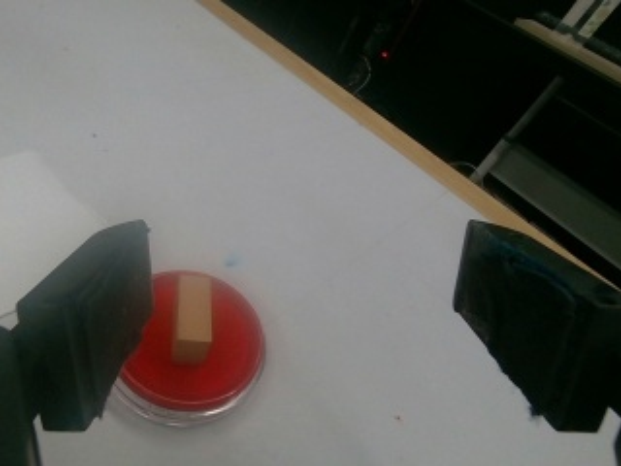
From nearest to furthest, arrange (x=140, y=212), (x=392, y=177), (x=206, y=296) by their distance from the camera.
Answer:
(x=206, y=296), (x=140, y=212), (x=392, y=177)

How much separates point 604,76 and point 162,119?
115.9 centimetres

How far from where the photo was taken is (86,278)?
0.067 metres

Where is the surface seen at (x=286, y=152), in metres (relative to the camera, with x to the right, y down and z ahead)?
(-0.022, -0.072, 0.378)

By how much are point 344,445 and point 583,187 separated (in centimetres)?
159.6

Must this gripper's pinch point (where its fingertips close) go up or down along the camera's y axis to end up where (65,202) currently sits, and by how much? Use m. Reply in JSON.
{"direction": "up", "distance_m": 0.025}

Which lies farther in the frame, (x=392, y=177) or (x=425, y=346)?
(x=392, y=177)

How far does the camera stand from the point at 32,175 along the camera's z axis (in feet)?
0.807

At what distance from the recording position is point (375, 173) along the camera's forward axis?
1.348 feet

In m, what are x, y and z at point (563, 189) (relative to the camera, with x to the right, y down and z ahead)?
(0.871, -0.151, 1.538)

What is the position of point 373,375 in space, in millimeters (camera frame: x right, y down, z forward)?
(36, 82, 246)

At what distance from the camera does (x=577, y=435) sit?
0.920 ft

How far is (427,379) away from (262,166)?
201 mm

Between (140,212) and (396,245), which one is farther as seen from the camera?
(396,245)

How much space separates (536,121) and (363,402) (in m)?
1.548

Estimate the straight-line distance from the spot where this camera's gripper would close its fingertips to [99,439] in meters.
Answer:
0.128

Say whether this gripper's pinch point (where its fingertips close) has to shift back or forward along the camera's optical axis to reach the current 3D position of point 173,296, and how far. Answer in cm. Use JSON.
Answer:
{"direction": "forward", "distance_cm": 9.8}

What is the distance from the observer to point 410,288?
31.5cm

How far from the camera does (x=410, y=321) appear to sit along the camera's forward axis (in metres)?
0.290

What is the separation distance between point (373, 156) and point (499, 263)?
360mm

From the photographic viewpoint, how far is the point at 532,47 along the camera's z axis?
1180mm

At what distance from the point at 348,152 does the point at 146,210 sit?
22.3 cm

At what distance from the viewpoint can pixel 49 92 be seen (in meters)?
0.309

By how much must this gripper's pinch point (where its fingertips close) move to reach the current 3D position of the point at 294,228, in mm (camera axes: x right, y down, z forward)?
(-11, -10, 196)

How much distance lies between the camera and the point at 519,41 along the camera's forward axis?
3.923 ft

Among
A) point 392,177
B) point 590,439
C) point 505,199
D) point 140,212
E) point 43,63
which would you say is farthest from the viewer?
point 505,199

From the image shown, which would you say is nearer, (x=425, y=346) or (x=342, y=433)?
(x=342, y=433)
